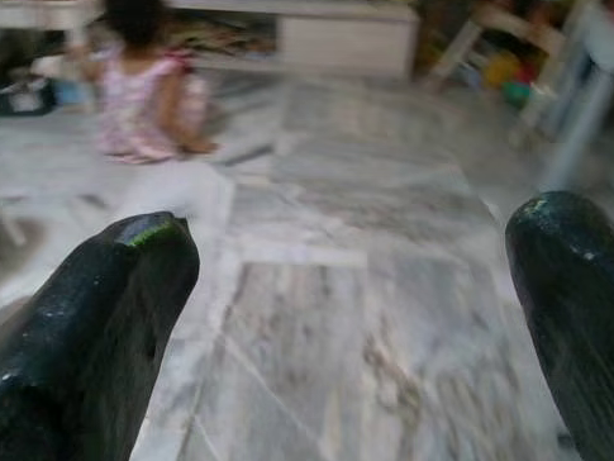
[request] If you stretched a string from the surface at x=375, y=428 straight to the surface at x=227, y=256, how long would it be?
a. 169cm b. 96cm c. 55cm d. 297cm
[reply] c
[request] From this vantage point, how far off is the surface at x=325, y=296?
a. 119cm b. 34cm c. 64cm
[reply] a
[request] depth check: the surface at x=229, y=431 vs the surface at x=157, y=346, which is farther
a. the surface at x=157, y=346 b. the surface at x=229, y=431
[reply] b
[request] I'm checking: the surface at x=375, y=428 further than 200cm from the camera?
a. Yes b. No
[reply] b
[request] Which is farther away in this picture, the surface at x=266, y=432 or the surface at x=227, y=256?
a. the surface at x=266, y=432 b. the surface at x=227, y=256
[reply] b
